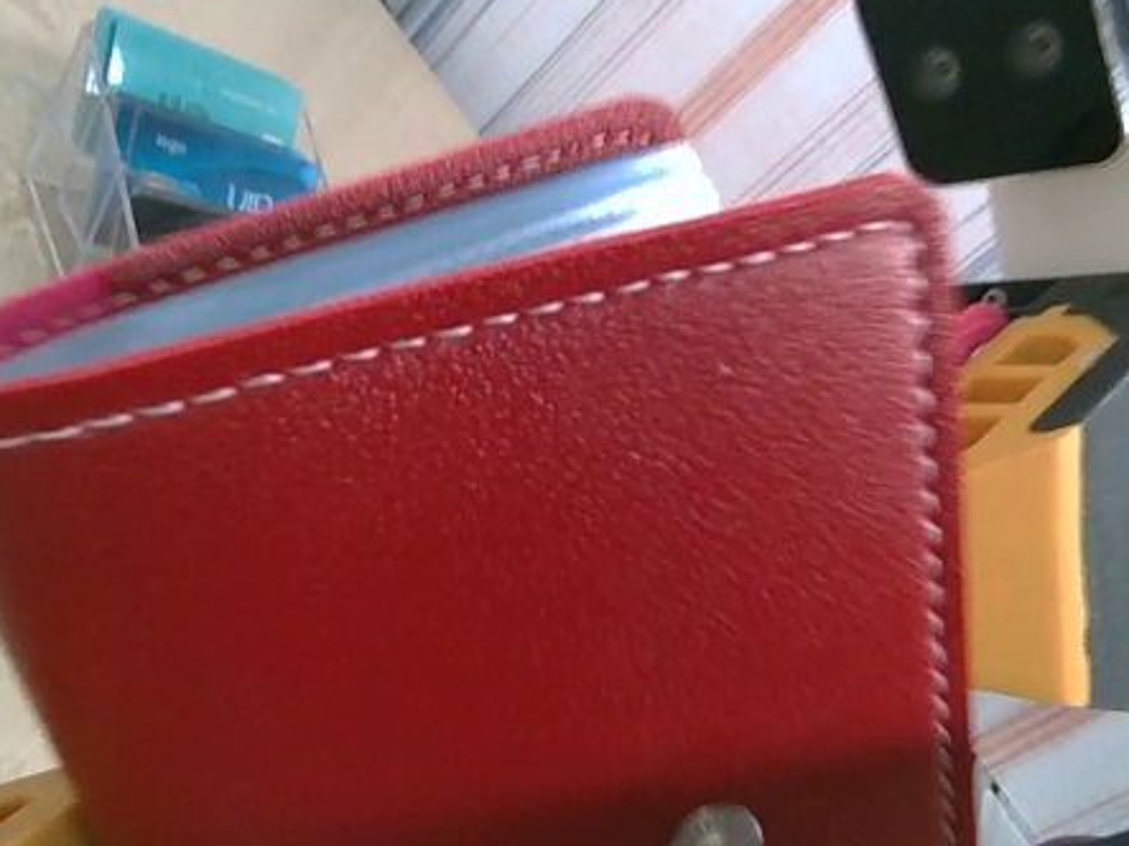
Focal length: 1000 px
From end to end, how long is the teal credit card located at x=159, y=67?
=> 89 millimeters
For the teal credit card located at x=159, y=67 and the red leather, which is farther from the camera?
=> the teal credit card
